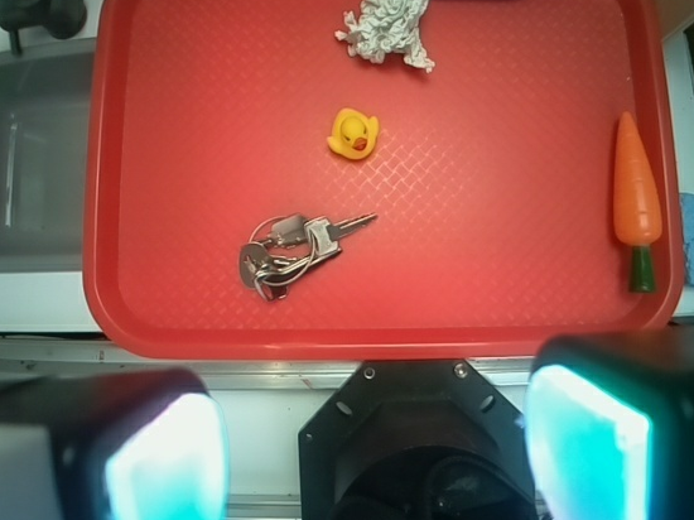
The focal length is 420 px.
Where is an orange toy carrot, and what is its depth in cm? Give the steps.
Location: (637, 193)
Opposite edges: (612, 203), (659, 203)
Size in the image = 659 − 612 = 47 px
Actual size ≈ 2.9 cm
Depth = focal length × actual size ÷ size in the image = 420 × 2.9 ÷ 47 = 25.9 cm
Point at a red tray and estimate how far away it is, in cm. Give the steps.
Location: (163, 307)
Opposite edges: (88, 150), (673, 150)
Size in the image = 673 − 88 = 585 px
Actual size ≈ 40.5 cm
Depth = focal length × actual size ÷ size in the image = 420 × 40.5 ÷ 585 = 29.1 cm
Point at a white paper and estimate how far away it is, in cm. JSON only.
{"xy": [386, 15], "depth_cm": 26.3}
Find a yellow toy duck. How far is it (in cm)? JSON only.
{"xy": [353, 133], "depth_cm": 27.6}
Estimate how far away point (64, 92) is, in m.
0.297
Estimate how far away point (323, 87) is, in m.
0.293
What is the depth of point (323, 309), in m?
0.282
